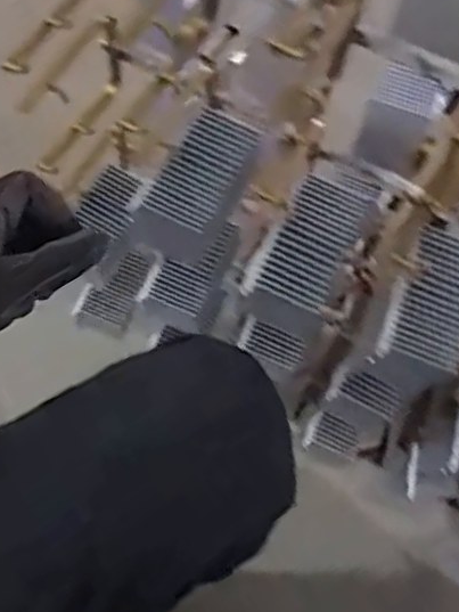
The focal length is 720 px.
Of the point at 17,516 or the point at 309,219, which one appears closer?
the point at 17,516

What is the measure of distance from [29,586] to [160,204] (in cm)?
25.0

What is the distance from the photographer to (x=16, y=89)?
98.4cm

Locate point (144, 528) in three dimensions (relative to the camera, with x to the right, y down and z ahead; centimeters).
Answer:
(-4.8, 12.4, 40.8)

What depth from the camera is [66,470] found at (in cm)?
40.9

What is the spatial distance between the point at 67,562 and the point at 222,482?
96mm

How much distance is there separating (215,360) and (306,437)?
0.305m

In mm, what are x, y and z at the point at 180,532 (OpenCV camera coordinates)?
(-28, 128, 416)

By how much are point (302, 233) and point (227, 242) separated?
0.140 m

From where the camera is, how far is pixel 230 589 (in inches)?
33.25

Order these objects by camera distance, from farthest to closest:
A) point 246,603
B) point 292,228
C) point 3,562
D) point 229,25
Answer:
point 246,603, point 229,25, point 292,228, point 3,562

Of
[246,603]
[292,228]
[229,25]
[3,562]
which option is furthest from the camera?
[246,603]

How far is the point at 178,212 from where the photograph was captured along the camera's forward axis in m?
0.493

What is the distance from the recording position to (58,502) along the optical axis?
0.403 metres

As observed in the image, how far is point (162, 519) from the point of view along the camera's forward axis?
0.411 meters

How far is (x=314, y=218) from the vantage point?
497 mm

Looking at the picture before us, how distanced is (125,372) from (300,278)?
0.133m

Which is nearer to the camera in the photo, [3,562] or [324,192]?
[3,562]

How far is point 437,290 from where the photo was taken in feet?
1.594

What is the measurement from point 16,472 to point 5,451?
0.014 meters

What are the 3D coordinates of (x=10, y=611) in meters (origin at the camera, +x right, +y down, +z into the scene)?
(-0.115, 0.161, 0.383)

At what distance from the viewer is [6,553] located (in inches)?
15.37

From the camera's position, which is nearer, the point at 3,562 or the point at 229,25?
the point at 3,562
